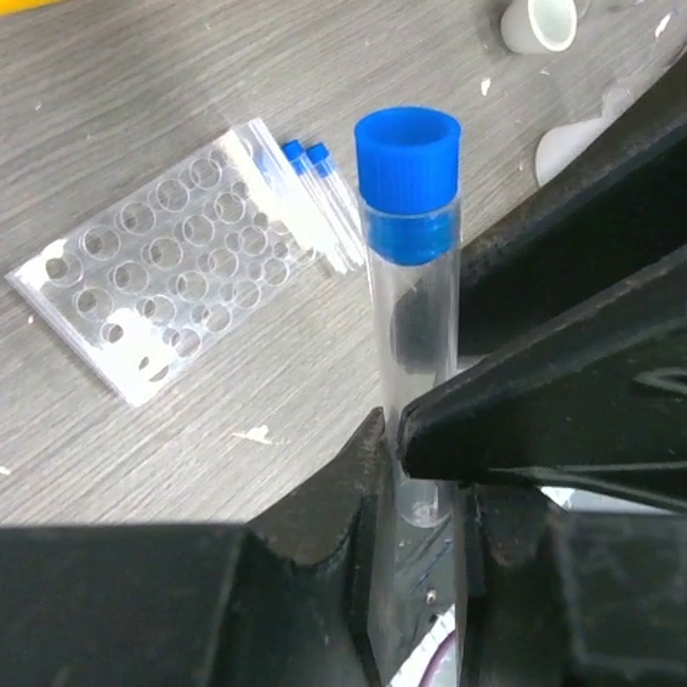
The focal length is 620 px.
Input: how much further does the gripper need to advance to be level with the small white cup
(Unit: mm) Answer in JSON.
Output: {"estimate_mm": 346}
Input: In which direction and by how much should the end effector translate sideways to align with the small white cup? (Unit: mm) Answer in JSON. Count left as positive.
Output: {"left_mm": -81}
